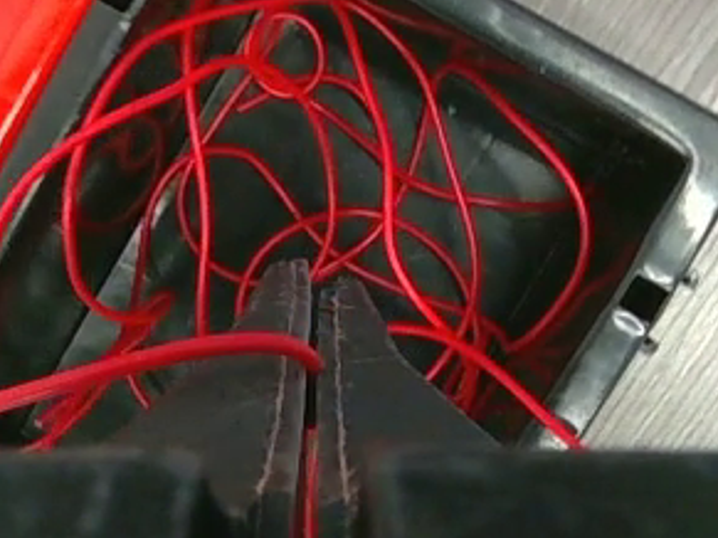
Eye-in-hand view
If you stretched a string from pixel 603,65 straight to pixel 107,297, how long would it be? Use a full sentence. distance from pixel 603,65 to pixel 107,297 is roughly 0.148m
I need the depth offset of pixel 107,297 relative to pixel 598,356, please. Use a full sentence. The camera's distance to pixel 107,297 is greater than its distance to pixel 598,356 by 0.083m.
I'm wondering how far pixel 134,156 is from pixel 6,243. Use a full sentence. Taking depth into account, pixel 6,243 and pixel 134,156 are 0.051m apart.
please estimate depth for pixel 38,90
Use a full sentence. Pixel 38,90 is at a depth of 0.181m.
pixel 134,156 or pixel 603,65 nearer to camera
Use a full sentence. Comparing how far pixel 134,156 and pixel 603,65 are from the camera, the nearer is pixel 603,65.
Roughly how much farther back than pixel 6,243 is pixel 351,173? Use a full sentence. The distance from the camera to pixel 351,173 exceeds that to pixel 6,243 by 0.068m.
